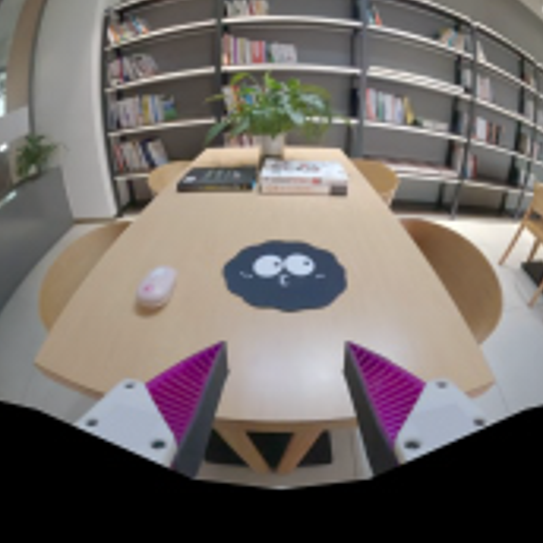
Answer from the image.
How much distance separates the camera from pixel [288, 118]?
79.4cm.
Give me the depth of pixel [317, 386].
32.2cm.
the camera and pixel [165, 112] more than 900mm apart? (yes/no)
Yes.
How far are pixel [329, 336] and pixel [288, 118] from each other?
71.4cm.
